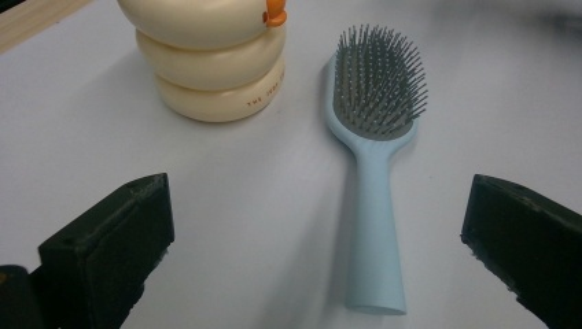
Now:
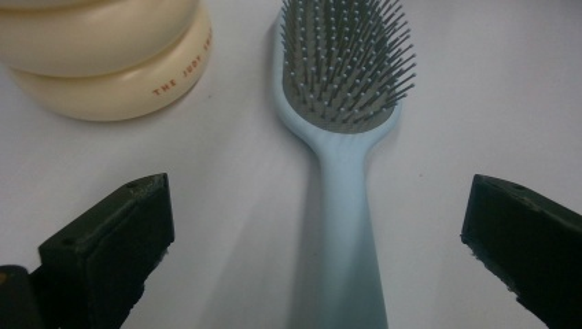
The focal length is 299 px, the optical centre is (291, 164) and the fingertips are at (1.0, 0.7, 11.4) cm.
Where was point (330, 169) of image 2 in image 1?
[363, 166]
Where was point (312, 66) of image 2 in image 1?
[355, 93]
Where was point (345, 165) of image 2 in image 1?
[374, 164]
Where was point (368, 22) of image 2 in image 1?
[395, 67]
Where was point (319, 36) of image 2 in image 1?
[361, 74]
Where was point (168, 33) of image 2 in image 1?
[260, 69]
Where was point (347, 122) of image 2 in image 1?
[377, 133]
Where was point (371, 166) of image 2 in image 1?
[393, 168]
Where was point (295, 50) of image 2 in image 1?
[343, 83]
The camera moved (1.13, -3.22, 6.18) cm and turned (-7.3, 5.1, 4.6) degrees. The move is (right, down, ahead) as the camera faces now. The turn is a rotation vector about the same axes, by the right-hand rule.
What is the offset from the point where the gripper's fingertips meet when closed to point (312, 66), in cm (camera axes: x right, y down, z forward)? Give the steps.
In image 1: (355, 93)
Lens distortion: small
With the camera's turn undone = (355, 93) rotated by (7.3, -5.1, -4.6) degrees = (322, 49)
Parallax in y = 49 - 66 = -17 px
Pixels from centre = 49 - 164 = -115 px
Depth = (focal length * move down - pixels from centre * move ahead) / parallax = (299 * (-3.22) - (-115) * 6.18) / (-17) = (-962.78 - (-710.7)) / (-17) = -252.08 / (-17) = 14.8 cm
Right of the camera = (x - centre x) * depth / focal length = (312 - 291) * 14.8 / 299 = 1.0 cm
Down from the camera = (y - centre y) * depth / focal length = (66 - 164) * 14.8 / 299 = -4.9 cm
From the fingertips = (right, down, depth) - fingertips = (1.0, -4.9, 14.8) - (1.0, 0.7, 11.4) = (0.0, -5.6, 3.4) cm
Between the fingers? no
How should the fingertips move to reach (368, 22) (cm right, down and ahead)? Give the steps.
In image 1: (395, 67)
Lens distortion: small
With the camera's turn undone = (395, 67) rotated by (7.3, -5.1, -4.6) degrees = (361, 19)
Parallax in x = 361 - 368 = -7 px, too small to triangulate
Estimated depth ≈ 16.6 cm
Right of the camera = (x - centre x) * depth / focal length = (368 - 291) * 16.6 / 299 = 4.3 cm
Down from the camera = (y - centre y) * depth / focal length = (22 - 164) * 16.6 / 299 = -7.9 cm
From the fingertips = (right, down, depth) - fingertips = (4.3, -7.9, 16.6) - (1.0, 0.7, 11.4) = (3.3, -8.6, 5.2) cm
Between the fingers? no
